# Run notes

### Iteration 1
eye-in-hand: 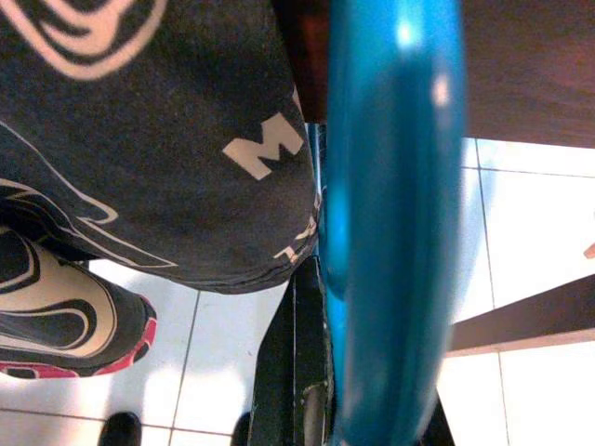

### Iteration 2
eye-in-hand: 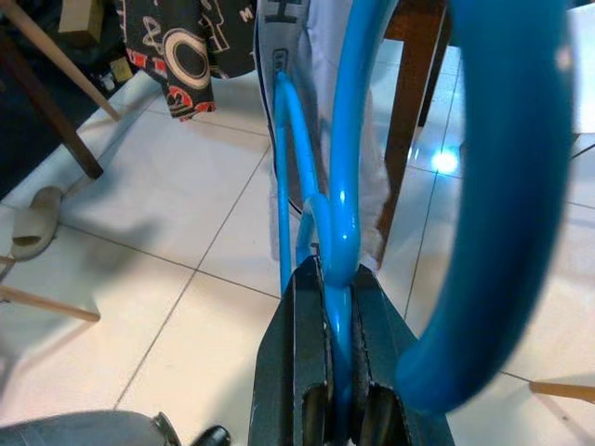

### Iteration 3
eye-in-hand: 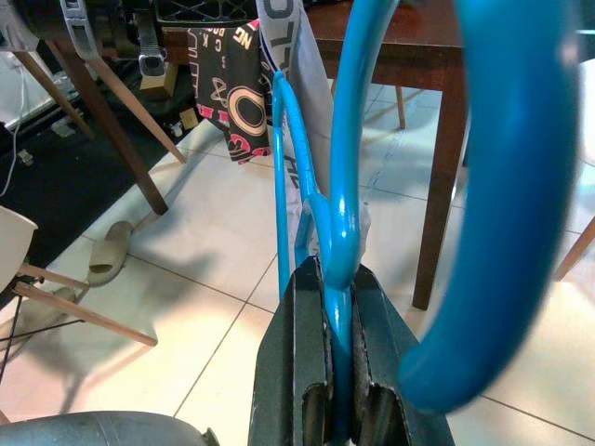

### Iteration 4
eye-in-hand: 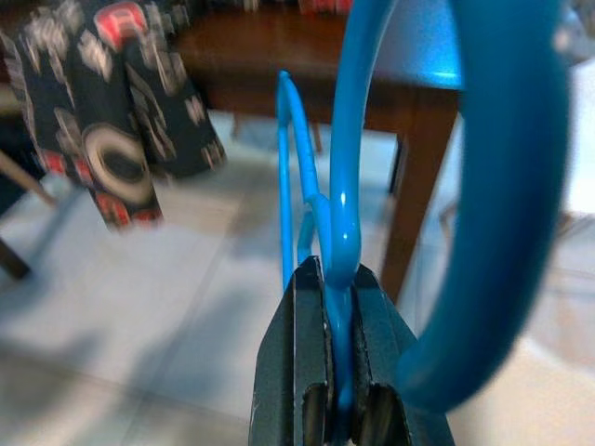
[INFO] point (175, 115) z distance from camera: 43.7 centimetres
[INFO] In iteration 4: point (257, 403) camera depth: 6.4 centimetres
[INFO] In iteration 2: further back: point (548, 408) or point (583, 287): Point (583, 287)
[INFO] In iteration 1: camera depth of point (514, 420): 59.6 centimetres
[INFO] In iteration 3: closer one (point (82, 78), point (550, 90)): Point (550, 90)
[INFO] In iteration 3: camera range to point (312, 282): 8.1 centimetres
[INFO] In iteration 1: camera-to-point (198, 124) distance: 6.6 centimetres
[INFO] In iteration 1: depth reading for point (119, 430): 56.8 centimetres
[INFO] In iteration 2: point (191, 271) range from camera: 100.7 centimetres
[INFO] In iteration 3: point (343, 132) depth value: 7.5 centimetres
